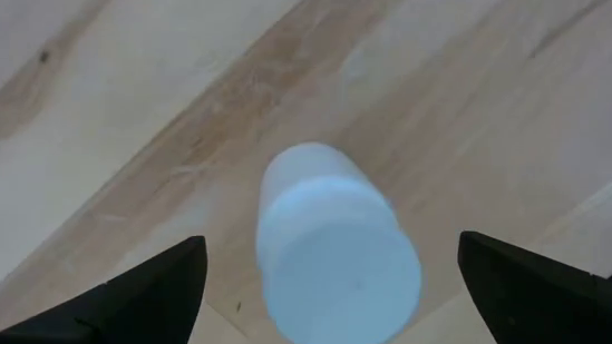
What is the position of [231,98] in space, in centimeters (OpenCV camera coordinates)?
(-2.9, -2.8, 13.8)

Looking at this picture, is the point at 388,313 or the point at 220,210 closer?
the point at 388,313

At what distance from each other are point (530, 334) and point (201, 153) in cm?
12.0

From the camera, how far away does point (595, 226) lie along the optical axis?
17.0cm

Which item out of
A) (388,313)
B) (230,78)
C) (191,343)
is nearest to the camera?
(388,313)

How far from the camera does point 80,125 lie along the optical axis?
136 mm

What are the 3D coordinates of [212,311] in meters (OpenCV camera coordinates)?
(-0.044, 0.065, 0.165)

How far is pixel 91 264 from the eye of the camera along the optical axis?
15.3 cm

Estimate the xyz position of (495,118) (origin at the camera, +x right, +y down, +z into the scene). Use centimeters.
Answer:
(7.8, -2.2, 15.0)

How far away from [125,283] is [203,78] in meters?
0.09

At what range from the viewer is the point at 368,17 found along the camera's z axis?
13.5cm

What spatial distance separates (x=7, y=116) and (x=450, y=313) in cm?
21.0

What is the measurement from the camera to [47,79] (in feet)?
0.43

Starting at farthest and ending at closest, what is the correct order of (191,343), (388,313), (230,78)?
(191,343) > (230,78) > (388,313)

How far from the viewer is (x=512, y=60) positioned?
0.14 metres

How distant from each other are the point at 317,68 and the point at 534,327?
0.345 feet

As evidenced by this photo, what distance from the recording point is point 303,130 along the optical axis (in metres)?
0.14

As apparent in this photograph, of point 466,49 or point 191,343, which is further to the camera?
point 191,343

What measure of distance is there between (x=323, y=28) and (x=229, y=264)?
0.10 m

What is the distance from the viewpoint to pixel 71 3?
12.4 centimetres

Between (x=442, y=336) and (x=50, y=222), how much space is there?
0.19 meters

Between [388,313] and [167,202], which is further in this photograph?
[167,202]

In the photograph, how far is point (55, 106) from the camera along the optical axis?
0.13 m
